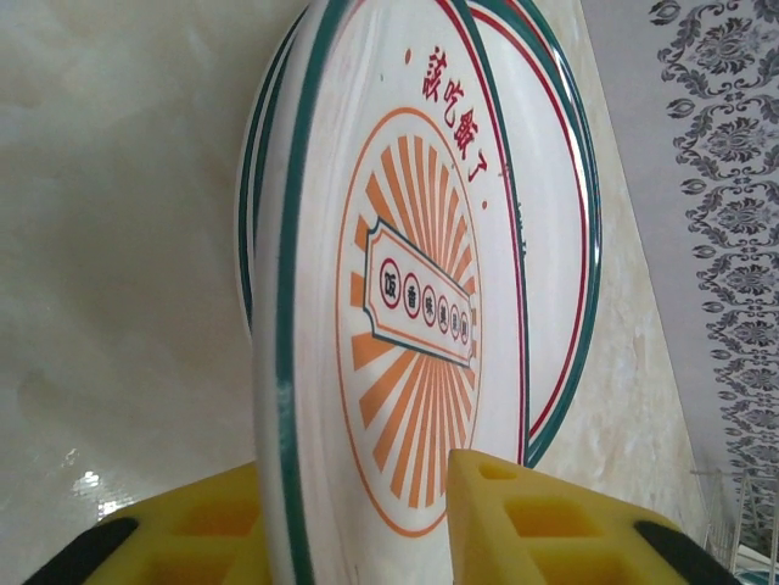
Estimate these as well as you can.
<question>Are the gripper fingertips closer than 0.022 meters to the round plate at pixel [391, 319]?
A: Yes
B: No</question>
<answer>B: No</answer>
